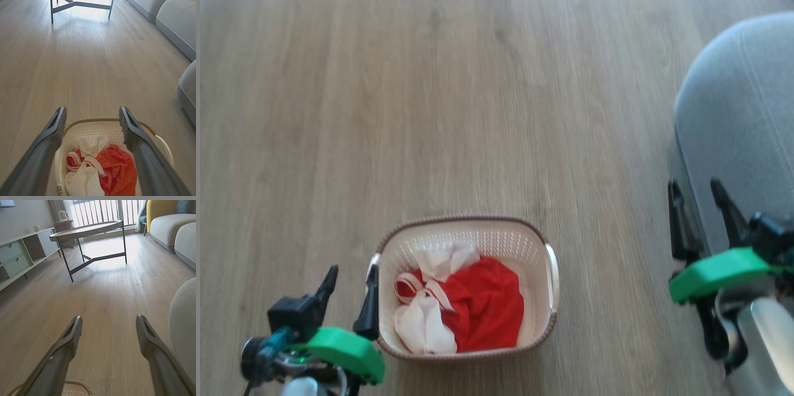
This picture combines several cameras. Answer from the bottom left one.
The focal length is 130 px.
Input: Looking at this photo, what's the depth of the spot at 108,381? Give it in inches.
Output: ~21.1 in
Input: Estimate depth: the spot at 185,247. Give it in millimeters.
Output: ~1115 mm
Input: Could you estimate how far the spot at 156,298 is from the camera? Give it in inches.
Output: ~35.5 in
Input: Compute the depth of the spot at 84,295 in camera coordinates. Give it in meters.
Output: ~1.171 m
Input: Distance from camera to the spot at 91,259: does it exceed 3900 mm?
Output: No
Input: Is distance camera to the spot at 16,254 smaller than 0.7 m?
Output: No
